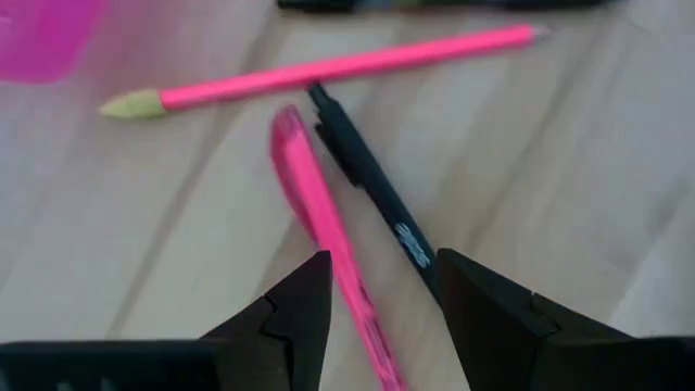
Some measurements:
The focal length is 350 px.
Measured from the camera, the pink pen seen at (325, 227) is 14.1 centimetres away.
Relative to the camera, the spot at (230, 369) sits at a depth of 3.8 centimetres.
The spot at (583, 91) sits 13.9 centimetres from the camera.
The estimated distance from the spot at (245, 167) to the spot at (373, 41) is 7.1 centimetres.
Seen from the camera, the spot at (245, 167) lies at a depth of 14.3 centimetres.
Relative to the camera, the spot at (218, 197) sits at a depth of 14.5 centimetres.
